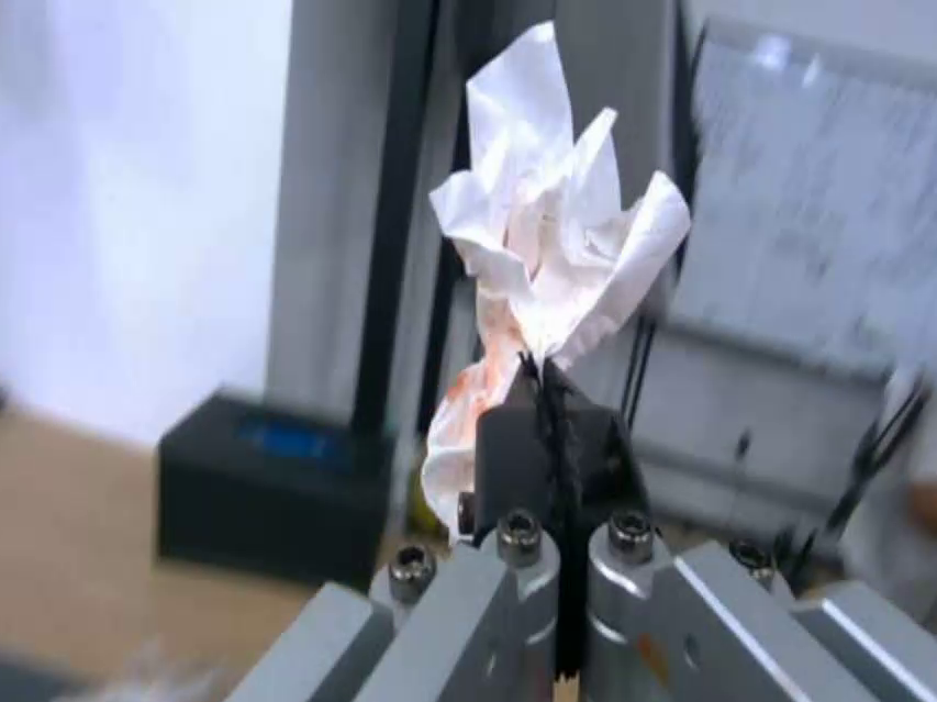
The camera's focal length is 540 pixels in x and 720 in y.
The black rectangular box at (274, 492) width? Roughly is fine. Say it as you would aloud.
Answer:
Eight inches
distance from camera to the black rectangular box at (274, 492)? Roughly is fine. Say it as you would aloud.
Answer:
Nineteen inches
